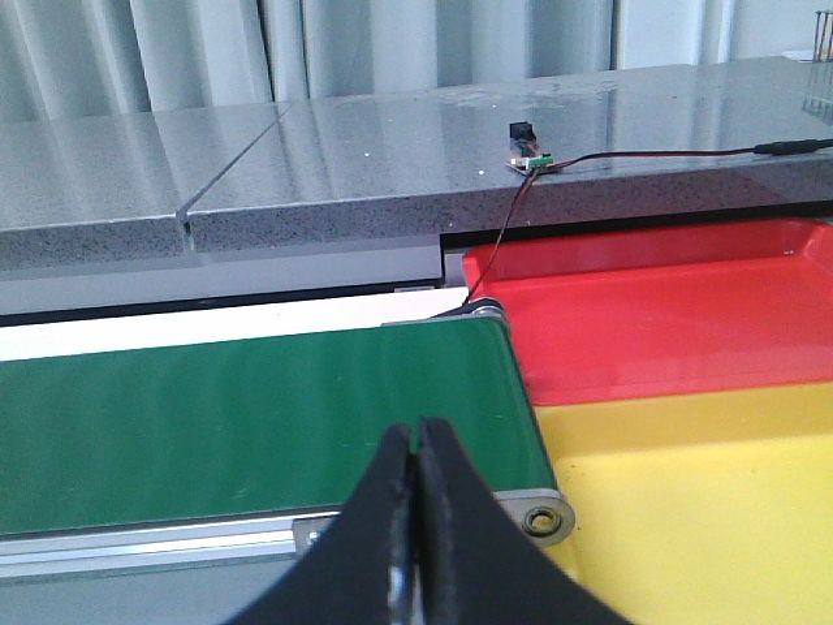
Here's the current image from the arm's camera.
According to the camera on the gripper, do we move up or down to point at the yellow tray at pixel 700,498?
down

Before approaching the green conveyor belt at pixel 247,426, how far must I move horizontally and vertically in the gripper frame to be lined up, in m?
left by 0.086, down by 0.102

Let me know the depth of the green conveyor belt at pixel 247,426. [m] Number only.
0.321

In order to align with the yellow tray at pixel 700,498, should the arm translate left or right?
right

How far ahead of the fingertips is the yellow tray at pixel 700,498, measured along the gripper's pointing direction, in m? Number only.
0.184

